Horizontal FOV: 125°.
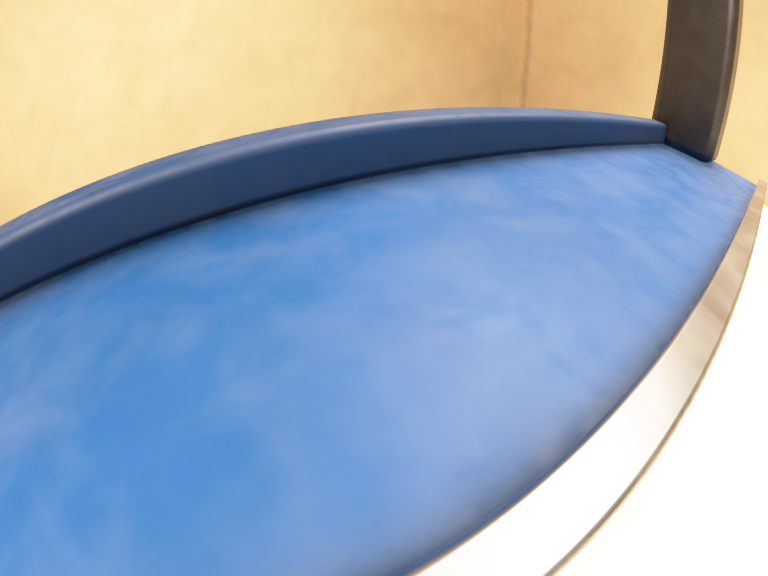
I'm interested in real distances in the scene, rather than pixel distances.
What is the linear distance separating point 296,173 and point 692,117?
651mm

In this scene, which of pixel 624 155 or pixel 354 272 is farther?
pixel 624 155

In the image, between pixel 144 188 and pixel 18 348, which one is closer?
pixel 18 348

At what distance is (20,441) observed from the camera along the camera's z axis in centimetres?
7.0

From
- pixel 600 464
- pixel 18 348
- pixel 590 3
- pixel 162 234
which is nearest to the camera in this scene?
pixel 600 464

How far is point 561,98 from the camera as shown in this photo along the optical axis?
2.933 m

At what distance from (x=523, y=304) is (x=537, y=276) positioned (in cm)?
2.3

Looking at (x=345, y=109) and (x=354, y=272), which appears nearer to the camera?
(x=354, y=272)

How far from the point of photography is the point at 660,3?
157.1 cm

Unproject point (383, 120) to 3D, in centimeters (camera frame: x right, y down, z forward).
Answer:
(0.0, -11.1, 21.6)

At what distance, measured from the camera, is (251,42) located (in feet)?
6.208

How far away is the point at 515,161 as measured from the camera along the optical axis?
0.276m

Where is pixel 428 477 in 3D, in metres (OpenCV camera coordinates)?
(0.011, 0.047, 0.079)

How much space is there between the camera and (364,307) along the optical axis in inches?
5.12

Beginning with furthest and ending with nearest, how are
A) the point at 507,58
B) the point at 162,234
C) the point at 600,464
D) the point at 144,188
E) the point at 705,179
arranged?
1. the point at 507,58
2. the point at 705,179
3. the point at 162,234
4. the point at 144,188
5. the point at 600,464

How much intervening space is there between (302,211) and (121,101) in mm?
2514

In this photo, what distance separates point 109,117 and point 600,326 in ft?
8.853

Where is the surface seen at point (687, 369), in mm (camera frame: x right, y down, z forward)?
(97, 26, 81)

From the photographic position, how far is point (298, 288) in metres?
0.139

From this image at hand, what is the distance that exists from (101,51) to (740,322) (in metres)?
2.864

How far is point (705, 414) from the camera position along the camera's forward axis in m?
0.139

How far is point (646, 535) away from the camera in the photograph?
9.7 cm

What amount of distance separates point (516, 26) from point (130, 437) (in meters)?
4.110
